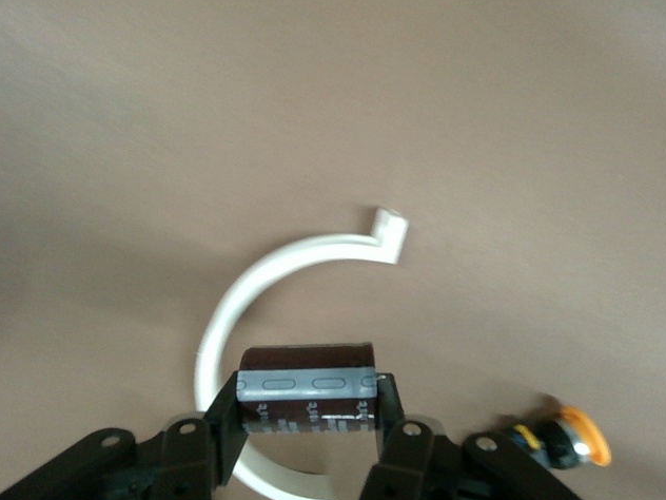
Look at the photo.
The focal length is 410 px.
Input: Estimate the real-world distance between the surface at (318, 352) and the surface at (285, 205). (in centimeters)
Output: roughly 10.7 cm
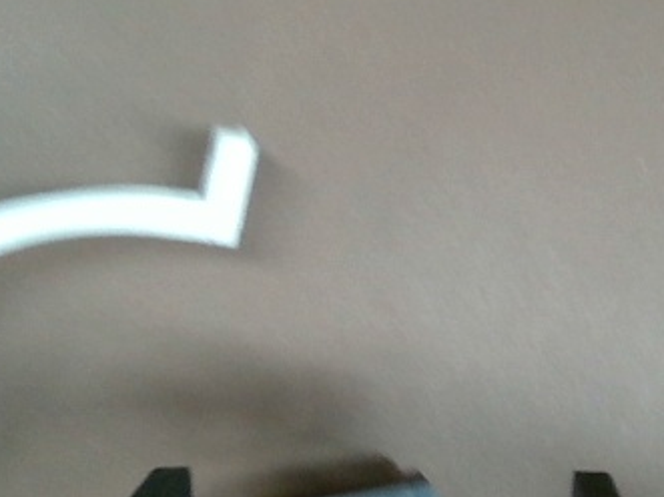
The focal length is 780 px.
Input: Estimate the real-world distance between the surface at (181, 415) and the surface at (424, 95). (in centimeters)
Output: roughly 10.7 cm
